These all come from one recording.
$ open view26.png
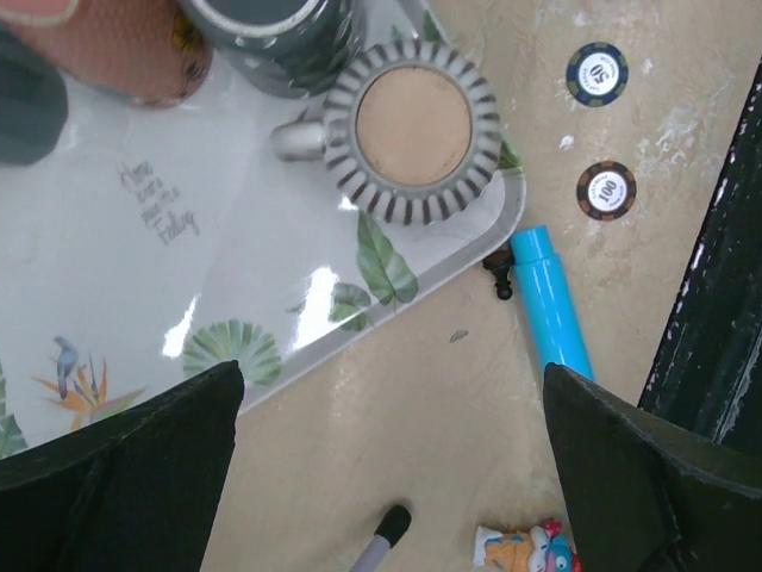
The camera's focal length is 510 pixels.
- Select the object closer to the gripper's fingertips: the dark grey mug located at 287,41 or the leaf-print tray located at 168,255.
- the dark grey mug
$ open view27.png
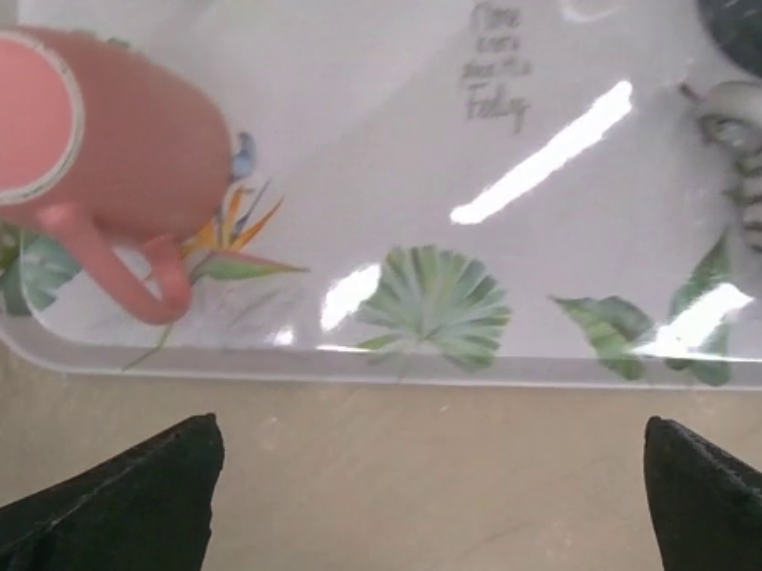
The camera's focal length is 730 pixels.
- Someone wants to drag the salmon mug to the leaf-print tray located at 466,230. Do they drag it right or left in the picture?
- right
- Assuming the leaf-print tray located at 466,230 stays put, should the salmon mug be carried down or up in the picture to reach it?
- down
